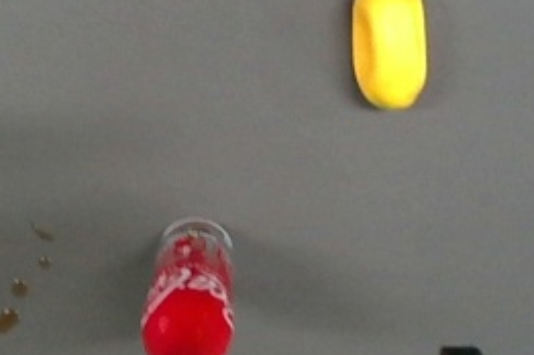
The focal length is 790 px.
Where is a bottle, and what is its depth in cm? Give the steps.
Location: (190, 327)
Opposite edges: (141, 328), (233, 328)
Span in pixels = 233 − 141 = 92 px
Physical span ≈ 5.2 cm
Distance = focal length × physical span ÷ span in pixels = 790 × 5.2 ÷ 92 = 44.7 cm
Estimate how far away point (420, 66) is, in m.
0.488
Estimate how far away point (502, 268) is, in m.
0.561
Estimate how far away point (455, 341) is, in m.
0.572
